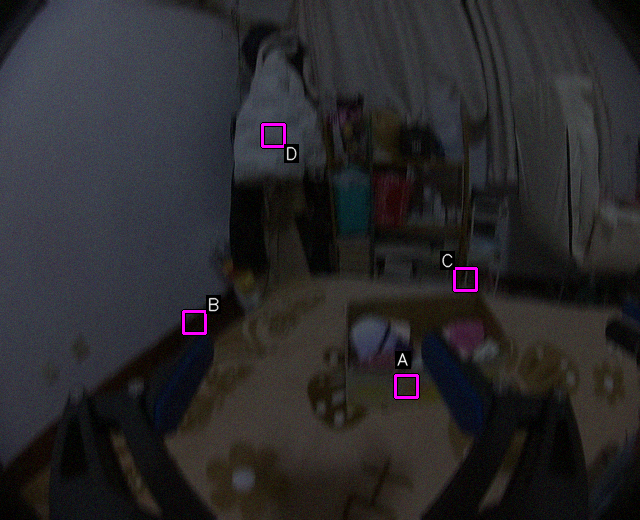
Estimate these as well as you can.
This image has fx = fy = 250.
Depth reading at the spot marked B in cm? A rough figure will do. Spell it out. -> one hundred twenty-two centimetres
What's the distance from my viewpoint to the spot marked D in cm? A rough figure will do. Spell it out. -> ninety centimetres
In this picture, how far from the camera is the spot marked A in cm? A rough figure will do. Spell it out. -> twenty-nine centimetres
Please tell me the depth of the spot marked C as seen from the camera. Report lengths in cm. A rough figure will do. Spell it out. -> one hundred eleven centimetres
